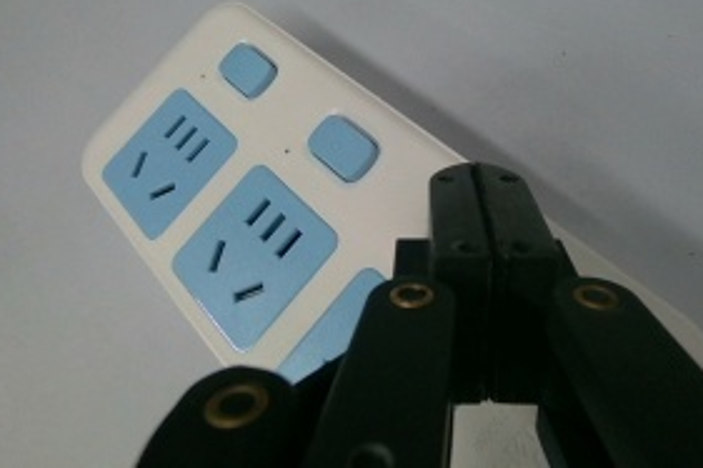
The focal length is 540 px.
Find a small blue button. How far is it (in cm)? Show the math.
Position in the image: (341, 146)
Edges: (329, 164), (358, 130)
Span in the image = sqrt((358 - 329)^2 + (164 - 130)^2) = 45 px
Real span: about 1.1 cm
Depth = focal length * real span / span in the image = 540 * 1.1 / 45 = 13.2 cm
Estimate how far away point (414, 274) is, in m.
0.084
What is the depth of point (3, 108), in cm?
23.0
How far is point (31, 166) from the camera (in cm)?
21.0
